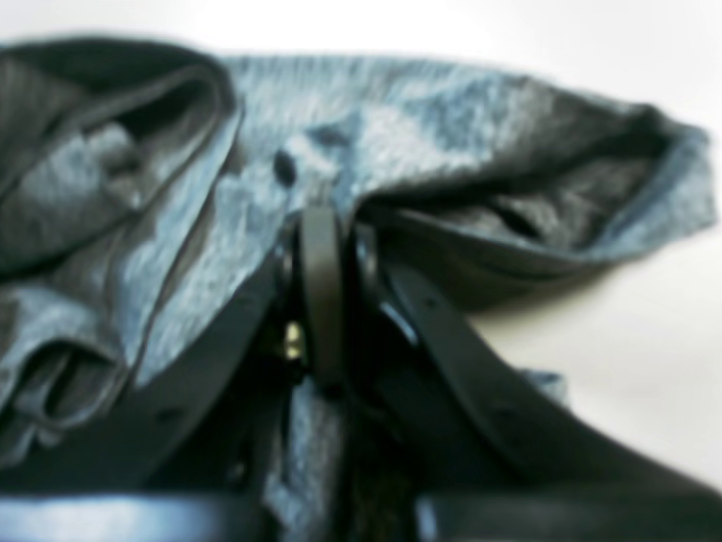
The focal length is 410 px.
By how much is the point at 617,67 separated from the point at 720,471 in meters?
0.12

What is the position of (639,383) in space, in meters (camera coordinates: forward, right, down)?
(0.118, 0.077, 0.031)

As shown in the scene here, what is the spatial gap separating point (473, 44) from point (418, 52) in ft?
0.07

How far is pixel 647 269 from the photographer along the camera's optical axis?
0.12 metres

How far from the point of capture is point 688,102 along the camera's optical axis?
13.5 cm

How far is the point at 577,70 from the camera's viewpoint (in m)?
0.15

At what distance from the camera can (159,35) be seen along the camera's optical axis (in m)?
0.20

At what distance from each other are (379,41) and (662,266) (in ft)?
0.42

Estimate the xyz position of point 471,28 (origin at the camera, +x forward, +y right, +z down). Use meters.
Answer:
(0.159, 0.042, -0.092)

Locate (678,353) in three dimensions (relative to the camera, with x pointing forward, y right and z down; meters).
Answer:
(0.118, 0.088, 0.023)

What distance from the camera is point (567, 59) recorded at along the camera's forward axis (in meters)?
0.15

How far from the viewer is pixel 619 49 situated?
144 mm

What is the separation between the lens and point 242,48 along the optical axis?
182 millimetres

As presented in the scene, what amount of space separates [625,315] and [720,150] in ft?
0.20

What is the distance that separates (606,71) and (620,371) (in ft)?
0.33

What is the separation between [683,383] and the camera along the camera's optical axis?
0.380ft

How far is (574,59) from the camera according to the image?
0.482 feet

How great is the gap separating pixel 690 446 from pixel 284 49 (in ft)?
0.65
